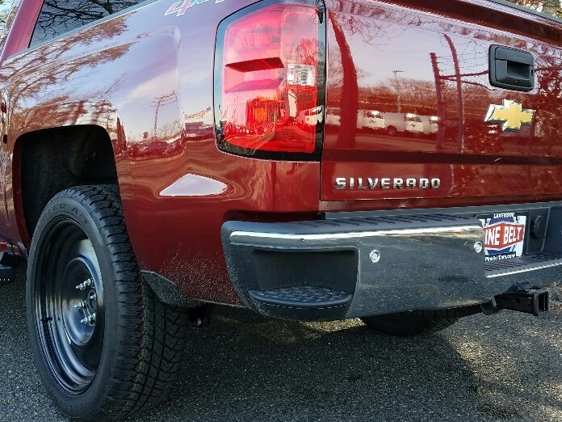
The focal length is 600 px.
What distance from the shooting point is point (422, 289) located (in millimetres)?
1804

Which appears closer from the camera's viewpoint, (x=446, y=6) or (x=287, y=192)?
(x=287, y=192)

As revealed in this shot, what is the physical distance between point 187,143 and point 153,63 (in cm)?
36

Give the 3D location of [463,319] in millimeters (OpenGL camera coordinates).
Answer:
(1128, -672, -3823)

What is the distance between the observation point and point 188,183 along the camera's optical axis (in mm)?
1869

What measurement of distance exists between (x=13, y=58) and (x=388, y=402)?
240 cm

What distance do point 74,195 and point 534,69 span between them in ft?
6.10

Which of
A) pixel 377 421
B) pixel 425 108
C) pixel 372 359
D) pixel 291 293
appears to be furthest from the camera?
pixel 372 359

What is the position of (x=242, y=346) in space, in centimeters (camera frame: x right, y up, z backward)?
(-21, -71, -320)

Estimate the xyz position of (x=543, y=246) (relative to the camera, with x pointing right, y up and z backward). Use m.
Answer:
(1.05, -0.14, -2.46)

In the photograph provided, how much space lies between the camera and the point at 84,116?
7.53 feet

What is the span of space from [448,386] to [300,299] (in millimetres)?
1456

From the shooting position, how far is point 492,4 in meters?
2.26

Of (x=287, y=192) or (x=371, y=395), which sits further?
(x=371, y=395)

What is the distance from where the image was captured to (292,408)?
2523mm

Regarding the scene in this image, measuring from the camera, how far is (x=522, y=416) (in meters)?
2.53

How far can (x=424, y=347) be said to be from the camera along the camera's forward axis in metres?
3.29

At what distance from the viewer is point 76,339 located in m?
2.54

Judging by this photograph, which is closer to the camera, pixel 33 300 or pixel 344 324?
pixel 33 300

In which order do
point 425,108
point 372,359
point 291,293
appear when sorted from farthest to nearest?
point 372,359 → point 425,108 → point 291,293

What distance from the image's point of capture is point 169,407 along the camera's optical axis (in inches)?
97.3

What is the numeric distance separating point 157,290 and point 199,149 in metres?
0.55

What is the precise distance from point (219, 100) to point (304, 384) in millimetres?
1526
